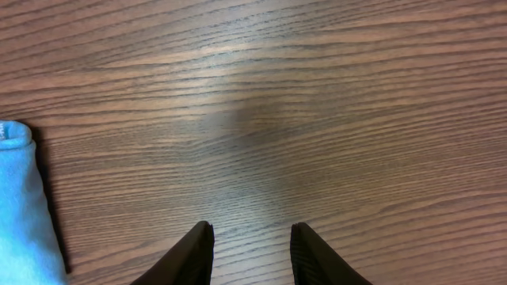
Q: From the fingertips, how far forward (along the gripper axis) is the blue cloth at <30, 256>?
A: 0.081 meters
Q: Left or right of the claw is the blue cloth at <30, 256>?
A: left
